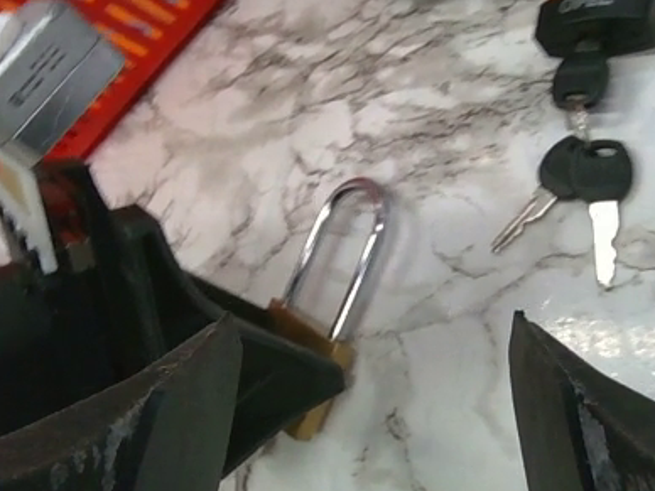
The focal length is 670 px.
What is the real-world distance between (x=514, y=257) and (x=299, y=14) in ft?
0.708

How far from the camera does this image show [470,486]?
0.785 ft

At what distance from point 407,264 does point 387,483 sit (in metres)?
0.091

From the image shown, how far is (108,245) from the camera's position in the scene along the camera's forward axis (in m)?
0.198

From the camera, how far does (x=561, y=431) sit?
0.331 feet

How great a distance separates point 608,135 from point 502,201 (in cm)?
4.8

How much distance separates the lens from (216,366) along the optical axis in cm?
13.4

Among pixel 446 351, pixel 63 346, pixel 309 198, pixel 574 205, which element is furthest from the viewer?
pixel 309 198

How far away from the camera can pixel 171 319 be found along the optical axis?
0.215m

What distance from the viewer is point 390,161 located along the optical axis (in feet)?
1.020

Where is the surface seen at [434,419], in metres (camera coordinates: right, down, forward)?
(0.042, 0.068, 0.257)

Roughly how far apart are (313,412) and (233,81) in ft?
0.736

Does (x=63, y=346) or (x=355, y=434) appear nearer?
(x=63, y=346)

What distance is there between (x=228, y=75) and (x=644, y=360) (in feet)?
1.005

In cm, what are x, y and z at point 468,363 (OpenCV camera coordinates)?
(5.5, 4.6, 25.4)

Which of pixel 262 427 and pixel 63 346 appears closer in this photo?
pixel 63 346

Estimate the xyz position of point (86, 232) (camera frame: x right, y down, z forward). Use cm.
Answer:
(-7.0, -0.4, 20.3)

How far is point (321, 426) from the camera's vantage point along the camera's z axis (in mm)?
295

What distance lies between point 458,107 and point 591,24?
7.3 centimetres

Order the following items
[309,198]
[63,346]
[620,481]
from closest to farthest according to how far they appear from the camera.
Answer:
[620,481] < [63,346] < [309,198]

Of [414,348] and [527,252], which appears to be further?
[414,348]

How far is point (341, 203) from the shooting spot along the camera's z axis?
1.068 feet

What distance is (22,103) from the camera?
6.70 inches
